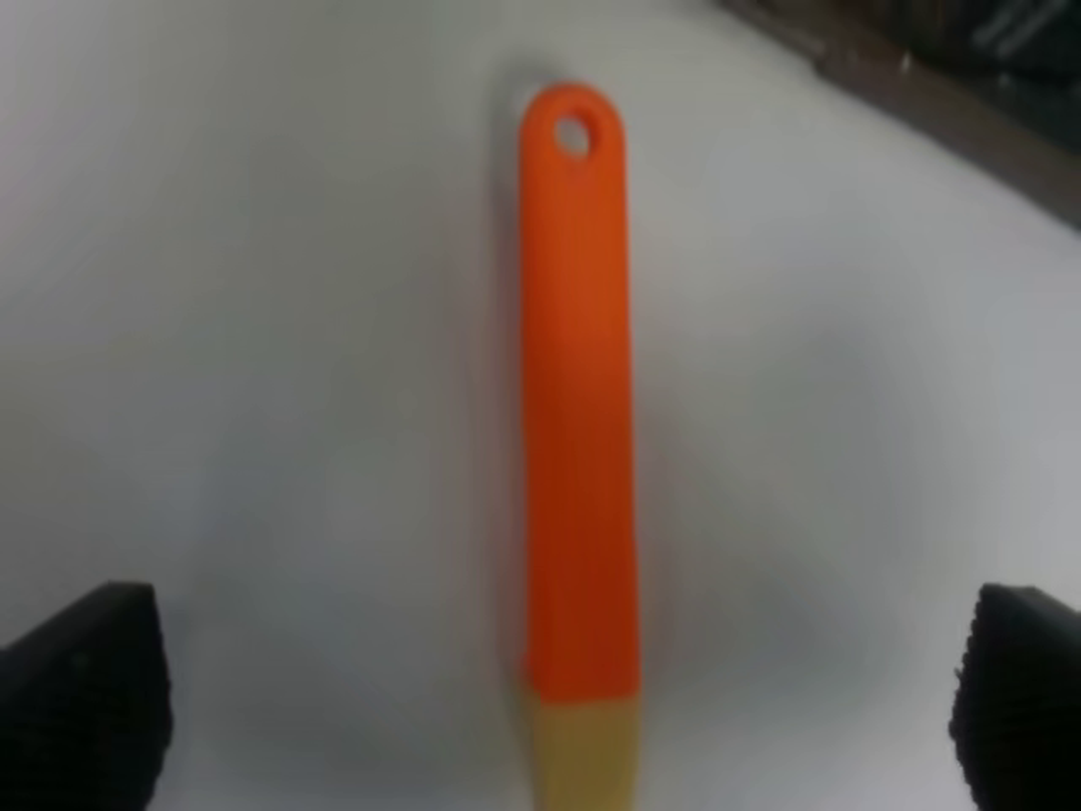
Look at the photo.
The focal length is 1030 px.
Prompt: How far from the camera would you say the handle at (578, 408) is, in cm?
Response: The handle at (578, 408) sits about 13.3 centimeters away.

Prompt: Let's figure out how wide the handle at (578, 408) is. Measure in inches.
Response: Probably around 0.6 inches.

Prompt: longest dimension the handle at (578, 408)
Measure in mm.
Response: Around 81 millimeters, longest side.

